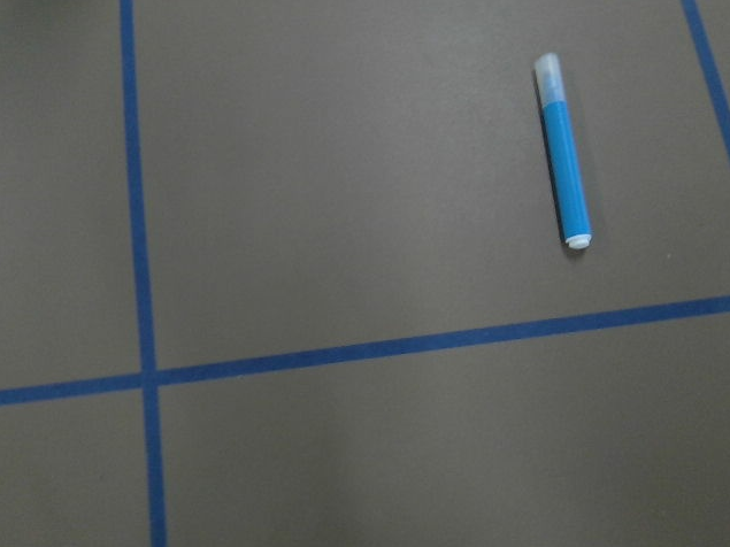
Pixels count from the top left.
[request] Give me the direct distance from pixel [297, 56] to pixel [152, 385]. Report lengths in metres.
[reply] 0.244
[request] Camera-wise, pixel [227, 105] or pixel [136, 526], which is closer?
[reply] pixel [136, 526]
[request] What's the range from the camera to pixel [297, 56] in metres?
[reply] 0.376
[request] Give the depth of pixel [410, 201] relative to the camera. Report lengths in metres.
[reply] 0.349
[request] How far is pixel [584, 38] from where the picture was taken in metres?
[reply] 0.366
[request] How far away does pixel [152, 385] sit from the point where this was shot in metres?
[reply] 0.335
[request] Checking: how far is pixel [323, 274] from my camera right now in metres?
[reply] 0.343
